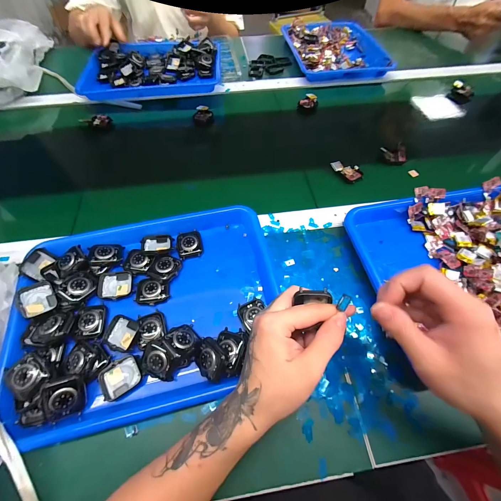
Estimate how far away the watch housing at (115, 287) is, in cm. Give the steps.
Edge pixels: (98, 285), (132, 285)
Real span ≈ 4.7 cm
Span in the image = 132 - 98 = 34 px
Focal length ≈ 250 px
Distance = focal length * real span / span in the image = 250 * 4.7 / 34 = 34.6 cm
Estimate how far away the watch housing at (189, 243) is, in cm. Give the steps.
Edge pixels: (176, 247), (201, 242)
Real span ≈ 3.9 cm
Span in the image = sqrt((201 - 176)^2 + (247 - 242)^2) = 25 px
Distance = focal length * real span / span in the image = 250 * 3.9 / 25 = 39.0 cm
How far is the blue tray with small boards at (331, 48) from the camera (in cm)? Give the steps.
Edge pixels: (281, 28), (395, 65)
Real span ≈ 34.9 cm
Span in the image = sqrt((395 - 281)^2 + (65 - 28)^2) = 120 px
Distance = focal length * real span / span in the image = 250 * 34.9 / 120 = 72.7 cm
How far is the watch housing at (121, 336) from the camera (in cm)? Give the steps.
Edge pixels: (127, 317), (114, 351)
Real span ≈ 4.5 cm
Span in the image = sqrt((127 - 114)^2 + (351 - 317)^2) = 36 px
Distance = focal length * real span / span in the image = 250 * 4.5 / 36 = 31.2 cm
